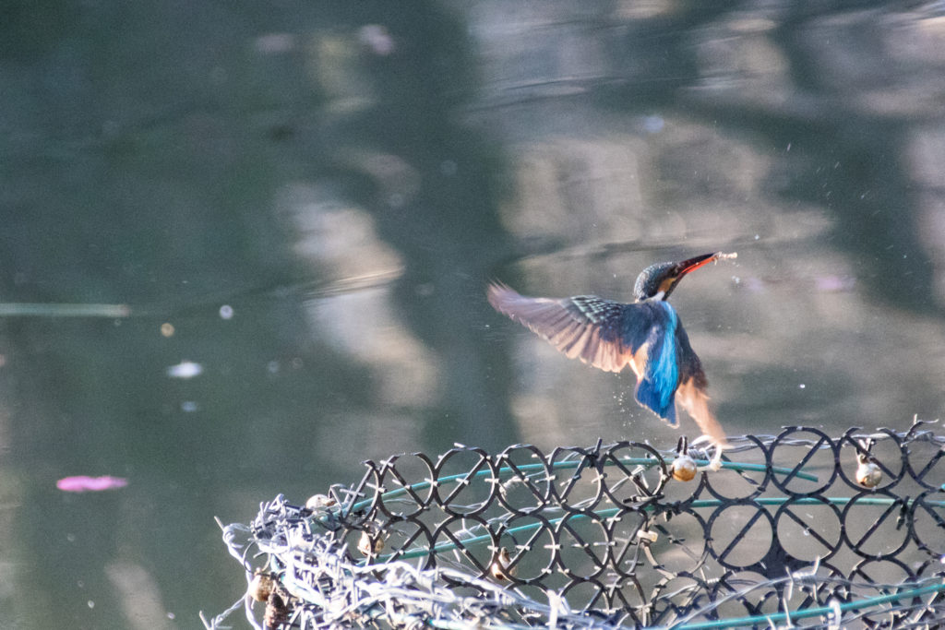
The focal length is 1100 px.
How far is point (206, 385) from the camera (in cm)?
104.6
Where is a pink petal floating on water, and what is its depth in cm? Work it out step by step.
Pixel: (89, 483)
Opposite edges: (55, 484), (126, 481)
Size in the image = sqrt((126 - 55)^2 + (484 - 481)^2) = 71 px
Actual size ≈ 6.9 cm
Distance = focal length * actual size / size in the image = 1100 * 6.9 / 71 = 106.9 cm
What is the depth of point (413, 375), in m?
1.031
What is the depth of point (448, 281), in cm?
100.5
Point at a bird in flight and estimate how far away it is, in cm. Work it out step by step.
Pixel: (629, 339)
Opposite edges: (494, 282), (723, 432)
Size in the image = sqrt((723 - 494)^2 + (432 - 282)^2) = 274 px
Actual size ≈ 19.6 cm
Distance = focal length * actual size / size in the image = 1100 * 19.6 / 274 = 78.7 cm
